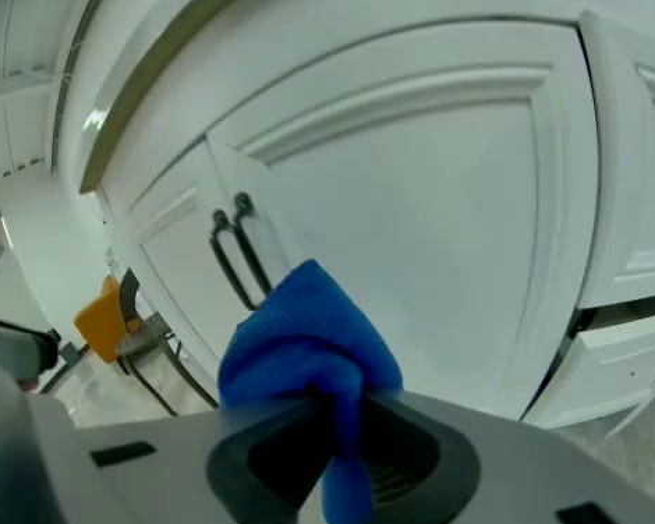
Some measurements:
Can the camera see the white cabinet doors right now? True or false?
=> true
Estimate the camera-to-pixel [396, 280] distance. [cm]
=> Approximately 17.1 centimetres.
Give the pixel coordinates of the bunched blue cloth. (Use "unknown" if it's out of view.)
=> [308, 344]
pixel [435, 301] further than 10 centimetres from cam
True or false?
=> true
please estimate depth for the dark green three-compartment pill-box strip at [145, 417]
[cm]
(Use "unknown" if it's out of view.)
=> unknown
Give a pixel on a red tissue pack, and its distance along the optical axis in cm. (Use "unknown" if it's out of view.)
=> unknown
